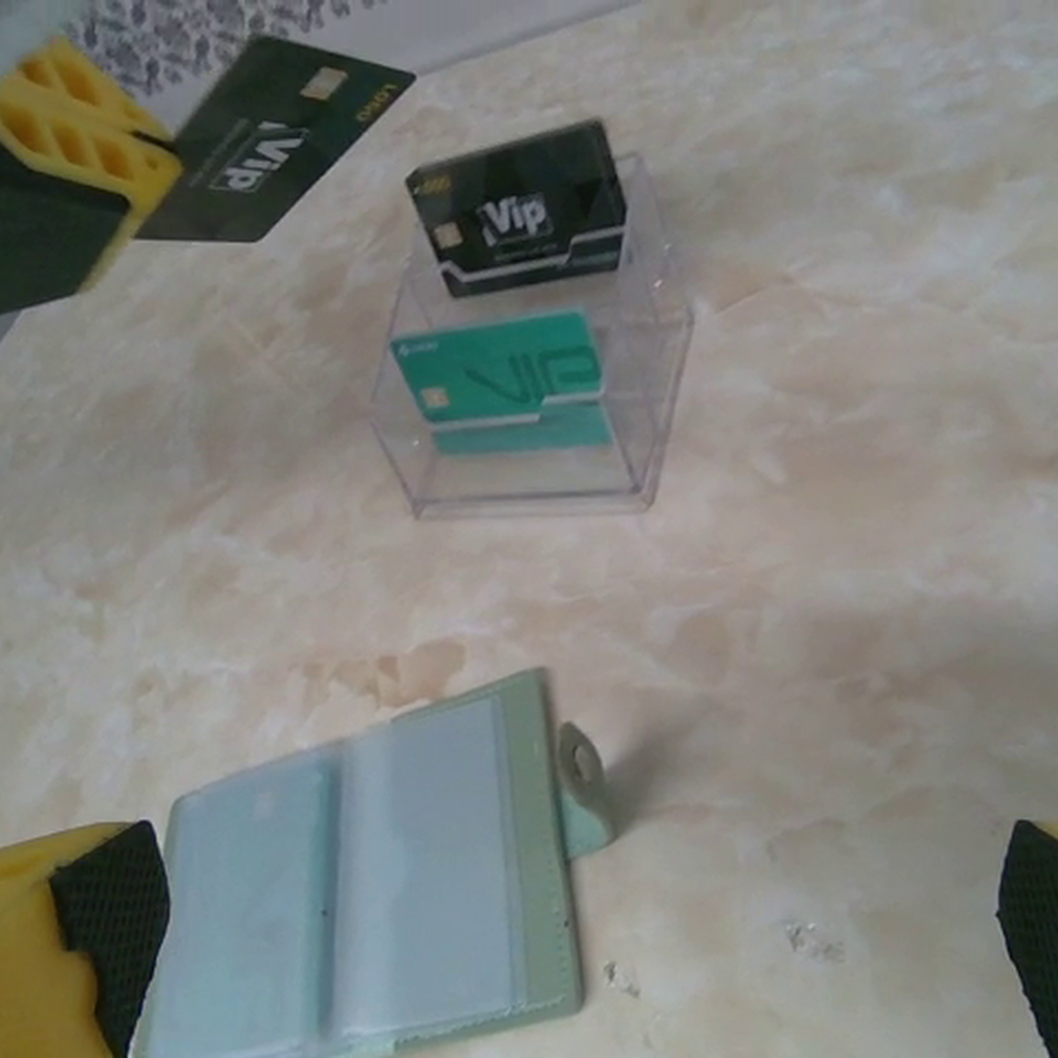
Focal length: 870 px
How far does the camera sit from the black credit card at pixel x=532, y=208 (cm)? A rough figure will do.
approx. 33 centimeters
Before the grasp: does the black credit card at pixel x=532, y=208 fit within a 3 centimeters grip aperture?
nope
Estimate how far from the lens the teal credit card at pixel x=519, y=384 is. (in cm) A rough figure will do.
approx. 32 centimeters
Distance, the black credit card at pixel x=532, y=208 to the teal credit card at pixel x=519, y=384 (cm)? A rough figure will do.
approx. 7 centimeters
